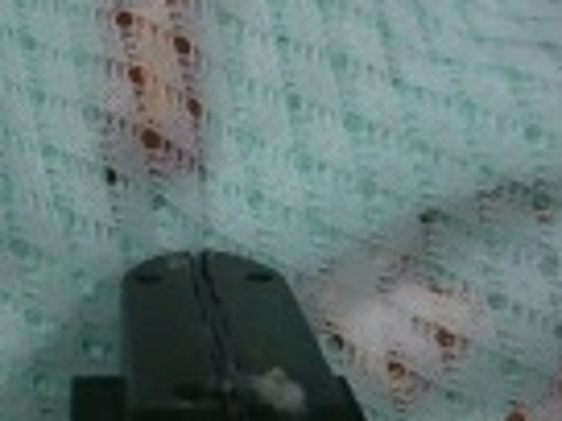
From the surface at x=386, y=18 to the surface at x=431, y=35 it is 0.6 centimeters.
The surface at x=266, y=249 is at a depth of 10.6 centimeters.
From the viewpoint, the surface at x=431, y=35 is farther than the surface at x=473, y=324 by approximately 2.1 centimeters.
